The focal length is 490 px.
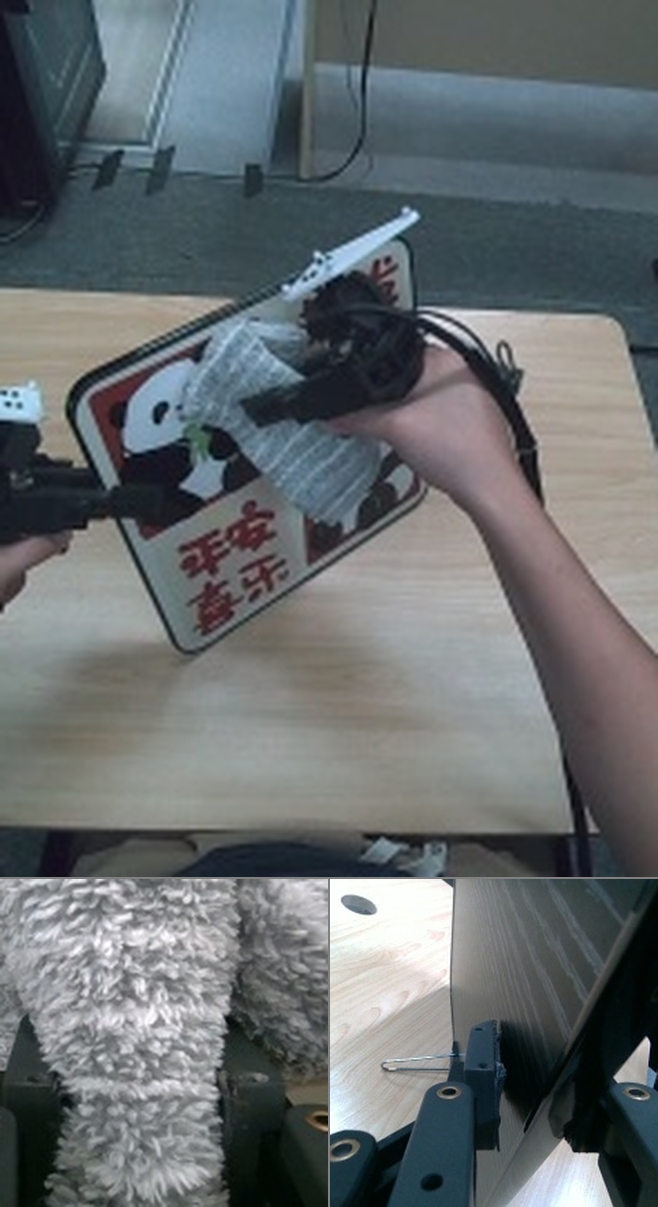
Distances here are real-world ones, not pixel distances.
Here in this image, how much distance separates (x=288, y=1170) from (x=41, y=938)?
0.166 feet

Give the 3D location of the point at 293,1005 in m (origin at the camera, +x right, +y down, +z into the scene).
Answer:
(0.021, -0.007, 0.087)

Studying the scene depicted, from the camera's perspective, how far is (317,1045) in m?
0.09

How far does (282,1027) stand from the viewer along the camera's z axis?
3.57 inches

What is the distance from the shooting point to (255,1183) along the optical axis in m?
0.08

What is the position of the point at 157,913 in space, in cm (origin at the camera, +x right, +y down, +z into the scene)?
(-0.1, -2.0, 7.6)

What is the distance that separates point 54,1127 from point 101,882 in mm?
39

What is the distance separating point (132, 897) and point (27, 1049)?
3.1cm

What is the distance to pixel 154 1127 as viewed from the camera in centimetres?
7.7

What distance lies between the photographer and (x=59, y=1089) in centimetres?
7.7

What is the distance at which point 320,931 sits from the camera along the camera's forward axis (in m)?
0.08

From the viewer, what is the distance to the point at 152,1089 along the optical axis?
0.08 m

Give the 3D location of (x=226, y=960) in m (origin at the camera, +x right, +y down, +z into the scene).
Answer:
(0.010, -0.014, 0.083)

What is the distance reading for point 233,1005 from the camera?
9.4 cm

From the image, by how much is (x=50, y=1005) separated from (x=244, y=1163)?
0.131 ft

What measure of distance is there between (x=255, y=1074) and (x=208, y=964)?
19mm

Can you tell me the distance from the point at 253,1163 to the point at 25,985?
1.85 inches

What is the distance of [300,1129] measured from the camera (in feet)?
0.24
